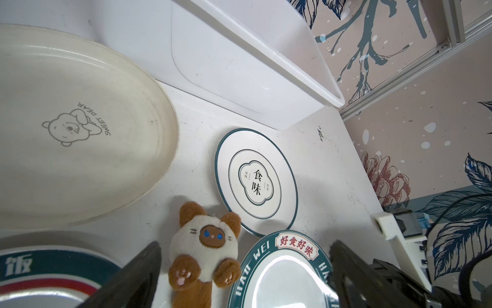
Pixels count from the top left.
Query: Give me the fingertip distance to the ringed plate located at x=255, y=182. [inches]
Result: 8 in
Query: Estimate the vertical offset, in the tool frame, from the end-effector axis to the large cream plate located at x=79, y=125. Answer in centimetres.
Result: up by 3 cm
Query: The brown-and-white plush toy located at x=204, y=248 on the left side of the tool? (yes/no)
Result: yes
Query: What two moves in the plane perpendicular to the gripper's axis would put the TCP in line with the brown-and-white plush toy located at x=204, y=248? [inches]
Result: left by 2 in / down by 3 in
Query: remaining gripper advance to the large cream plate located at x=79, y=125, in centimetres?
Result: 12 cm
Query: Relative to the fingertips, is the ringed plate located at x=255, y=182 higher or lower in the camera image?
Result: higher
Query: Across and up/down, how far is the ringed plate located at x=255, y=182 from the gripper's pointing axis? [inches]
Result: right by 1 in / down by 4 in
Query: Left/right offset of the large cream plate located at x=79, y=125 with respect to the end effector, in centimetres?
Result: left by 17 cm
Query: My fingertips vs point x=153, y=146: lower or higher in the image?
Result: lower
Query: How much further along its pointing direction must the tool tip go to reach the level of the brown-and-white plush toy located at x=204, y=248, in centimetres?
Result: 5 cm
